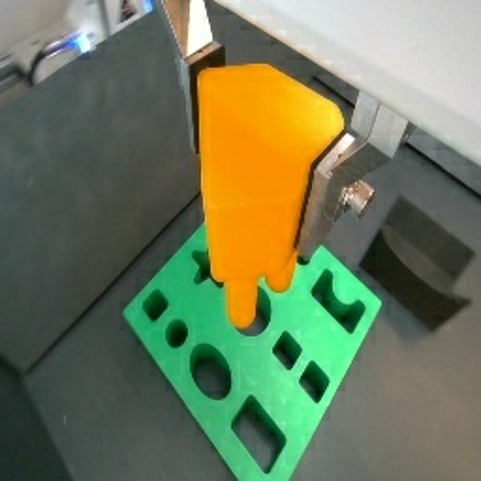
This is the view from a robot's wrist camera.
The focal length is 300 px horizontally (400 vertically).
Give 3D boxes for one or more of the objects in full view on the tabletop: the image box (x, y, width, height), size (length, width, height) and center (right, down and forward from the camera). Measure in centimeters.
1. black curved block: [361, 199, 112, 130]; [11.5, 10.9, 6.2]; [25.6, 1.7, 42.1] cm

